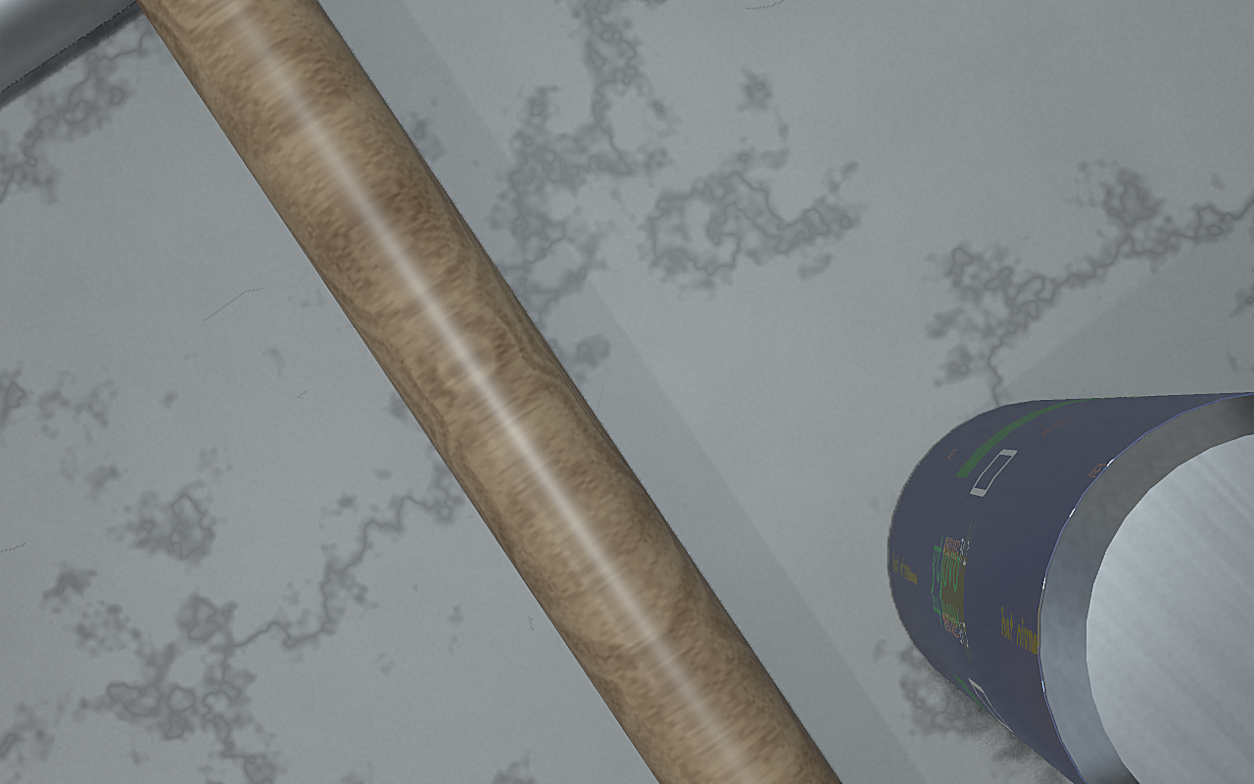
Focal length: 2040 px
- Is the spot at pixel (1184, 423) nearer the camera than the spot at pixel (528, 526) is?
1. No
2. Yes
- 2. Yes
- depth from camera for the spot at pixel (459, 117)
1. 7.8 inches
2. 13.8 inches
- 2. 13.8 inches
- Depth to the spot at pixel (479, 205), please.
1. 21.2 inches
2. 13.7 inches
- 2. 13.7 inches
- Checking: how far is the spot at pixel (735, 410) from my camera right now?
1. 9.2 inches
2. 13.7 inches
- 2. 13.7 inches
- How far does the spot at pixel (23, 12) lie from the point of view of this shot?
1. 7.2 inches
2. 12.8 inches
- 2. 12.8 inches
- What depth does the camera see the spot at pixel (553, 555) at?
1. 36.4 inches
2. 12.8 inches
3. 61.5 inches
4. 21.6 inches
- 2. 12.8 inches
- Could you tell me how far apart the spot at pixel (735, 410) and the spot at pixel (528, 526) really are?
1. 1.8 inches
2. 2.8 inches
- 1. 1.8 inches
